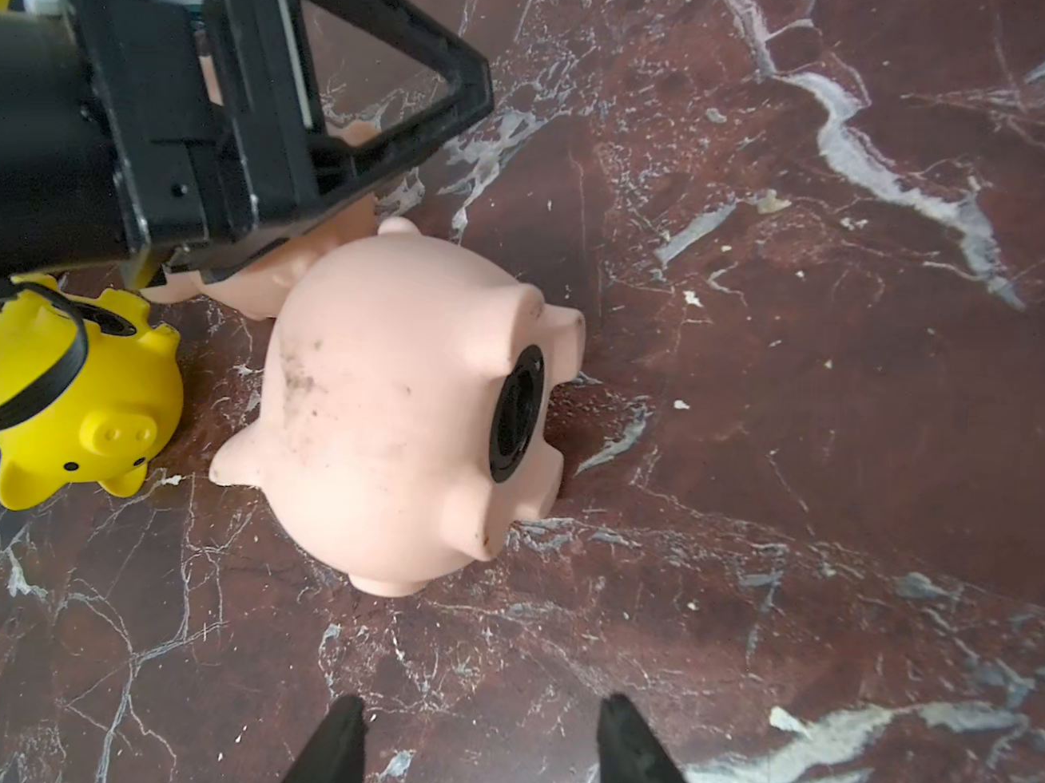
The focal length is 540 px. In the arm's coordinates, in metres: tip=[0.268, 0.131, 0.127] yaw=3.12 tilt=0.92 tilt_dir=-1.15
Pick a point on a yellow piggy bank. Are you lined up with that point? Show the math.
Yellow piggy bank: pixel (98, 436)
Where the gripper would land if lowered straight down: (639, 672)
Gap right in the image ~ -0.271 m
Gap up in the image ~ 0.102 m
Image right, in the arm's axes = (cos(yaw), sin(yaw)) = (cos(3.12), sin(3.12)) = (-1.000, 0.022)
Image up, in the arm's axes = (-sin(yaw), cos(yaw)) = (-0.022, -1.000)
Move = gap right * image right + gap up * image up = -0.271 * (-1.000, 0.022) + 0.102 * (-0.022, -1.000) = (0.269, -0.108) m
Goal = tip + move = (0.268, 0.131) + (0.269, -0.108) = (0.537, 0.023) m
Distance to move = sqrt(0.269**2 + (-0.108)**2) = 0.290 m
Lined up (within 0.02 m)? 0.290 >= 0.02, so no
